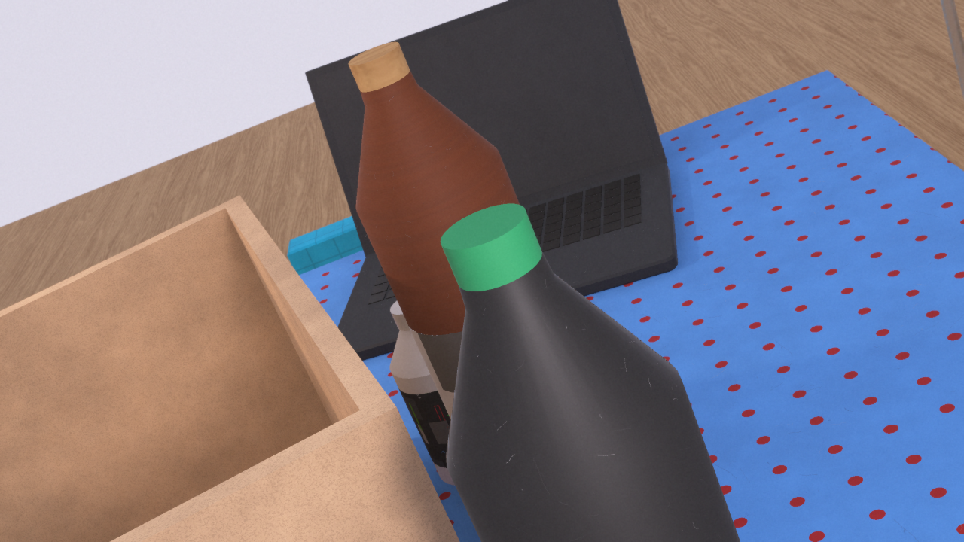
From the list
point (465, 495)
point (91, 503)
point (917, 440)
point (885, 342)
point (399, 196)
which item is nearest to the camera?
point (465, 495)

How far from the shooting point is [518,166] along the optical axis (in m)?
1.264

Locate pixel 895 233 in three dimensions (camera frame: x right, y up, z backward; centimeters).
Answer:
(31.1, 2.8, -97.4)

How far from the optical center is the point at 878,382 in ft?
2.671

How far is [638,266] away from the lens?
1058 millimetres

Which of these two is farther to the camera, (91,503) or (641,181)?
(641,181)

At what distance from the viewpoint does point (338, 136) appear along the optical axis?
1.297 metres

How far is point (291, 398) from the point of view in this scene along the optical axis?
93.9 centimetres

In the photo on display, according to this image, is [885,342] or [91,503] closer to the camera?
[885,342]

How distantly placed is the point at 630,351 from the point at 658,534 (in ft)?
0.200

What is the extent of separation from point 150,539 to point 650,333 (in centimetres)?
53.1

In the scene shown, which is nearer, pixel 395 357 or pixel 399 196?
pixel 399 196

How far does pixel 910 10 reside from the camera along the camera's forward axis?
11.556 feet

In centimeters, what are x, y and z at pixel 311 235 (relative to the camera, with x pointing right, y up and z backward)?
(-32.8, 6.9, -249.1)

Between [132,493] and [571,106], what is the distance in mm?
564

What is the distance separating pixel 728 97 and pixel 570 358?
3.132 meters

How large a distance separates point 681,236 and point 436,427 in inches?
13.35

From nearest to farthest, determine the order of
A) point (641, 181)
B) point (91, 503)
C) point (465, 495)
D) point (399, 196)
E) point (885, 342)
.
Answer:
point (465, 495) < point (399, 196) < point (885, 342) < point (91, 503) < point (641, 181)

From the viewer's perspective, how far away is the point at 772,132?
4.045ft

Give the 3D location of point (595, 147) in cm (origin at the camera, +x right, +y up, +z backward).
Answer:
(10.9, 11.8, -124.6)

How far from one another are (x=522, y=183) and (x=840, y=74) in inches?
88.49

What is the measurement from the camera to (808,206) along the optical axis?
1067 mm

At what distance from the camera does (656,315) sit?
99.8 cm
